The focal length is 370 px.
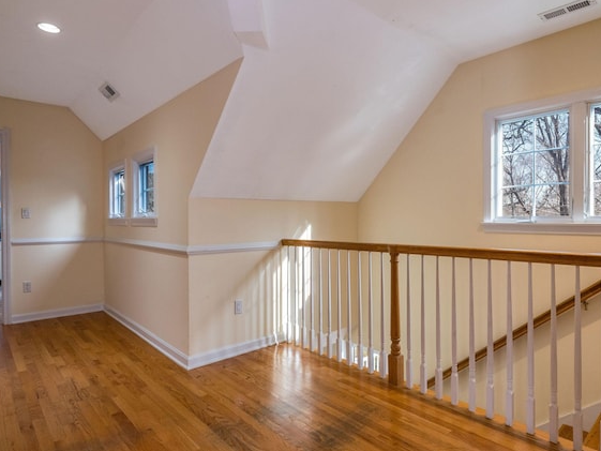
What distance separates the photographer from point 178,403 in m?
2.34

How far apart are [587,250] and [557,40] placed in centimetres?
154

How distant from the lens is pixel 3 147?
4.11 m

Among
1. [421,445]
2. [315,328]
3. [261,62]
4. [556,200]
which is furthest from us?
[315,328]

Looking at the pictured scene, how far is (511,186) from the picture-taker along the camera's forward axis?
3.02 meters

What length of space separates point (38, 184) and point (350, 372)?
4010 millimetres

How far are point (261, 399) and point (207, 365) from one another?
0.74m

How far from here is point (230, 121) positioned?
2603 mm

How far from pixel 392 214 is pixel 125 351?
2788 millimetres

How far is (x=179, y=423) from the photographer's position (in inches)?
83.2

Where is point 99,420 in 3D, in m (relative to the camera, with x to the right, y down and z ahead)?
(-1.14, 1.11, 2.17)

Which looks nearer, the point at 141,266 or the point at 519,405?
the point at 519,405

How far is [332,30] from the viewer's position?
2379 millimetres

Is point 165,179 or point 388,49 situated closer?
point 388,49

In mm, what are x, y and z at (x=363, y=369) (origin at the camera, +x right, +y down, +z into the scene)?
(473, 1070, 2773)

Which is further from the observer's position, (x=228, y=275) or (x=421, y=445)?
(x=228, y=275)

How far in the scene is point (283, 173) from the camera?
10.6 feet

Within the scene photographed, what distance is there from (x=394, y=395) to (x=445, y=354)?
1.36 m

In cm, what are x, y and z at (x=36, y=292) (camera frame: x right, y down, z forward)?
(-299, 77, 436)

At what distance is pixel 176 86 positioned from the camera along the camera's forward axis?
296 cm

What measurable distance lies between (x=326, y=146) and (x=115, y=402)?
2417 mm

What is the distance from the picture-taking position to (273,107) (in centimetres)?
266

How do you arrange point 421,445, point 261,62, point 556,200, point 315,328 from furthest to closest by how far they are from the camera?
point 315,328 → point 556,200 → point 261,62 → point 421,445
